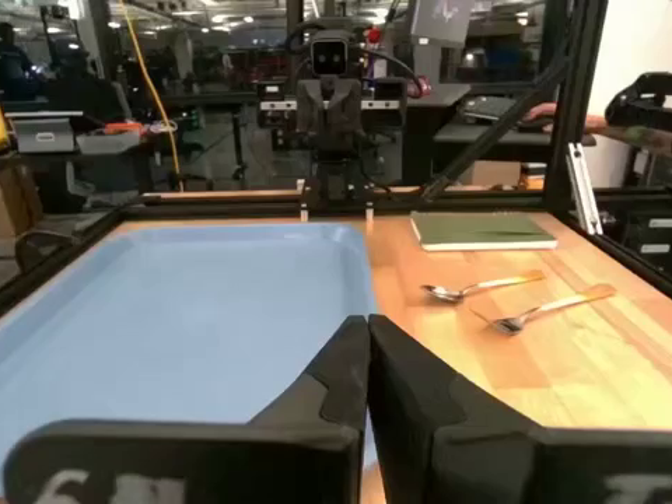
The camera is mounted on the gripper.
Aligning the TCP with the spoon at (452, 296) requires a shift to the right.
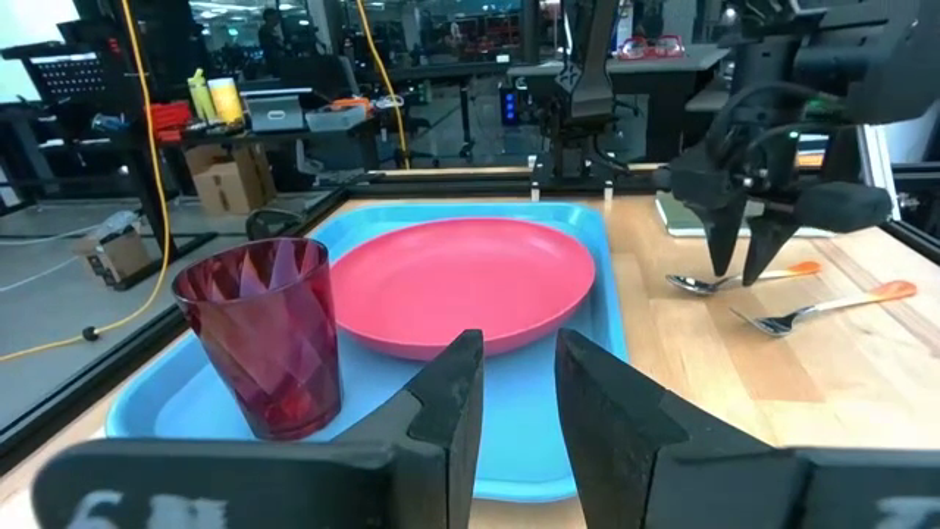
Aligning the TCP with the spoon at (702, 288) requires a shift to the right.
